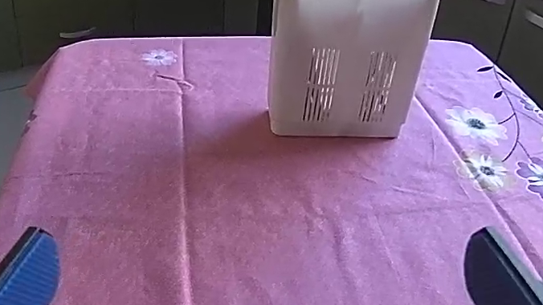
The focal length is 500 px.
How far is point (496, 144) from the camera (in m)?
0.485
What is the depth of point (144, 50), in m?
0.612
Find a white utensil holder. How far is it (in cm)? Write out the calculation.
Location: (348, 35)
Edges: (271, 45), (424, 53)
Apparent size = √((424 - 271)² + (53 - 45)²) = 153 px
Actual size ≈ 13.9 cm
Depth = focal length · actual size / apparent size = 500 · 13.9 / 153 = 45.4 cm
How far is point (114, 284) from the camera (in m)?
0.311
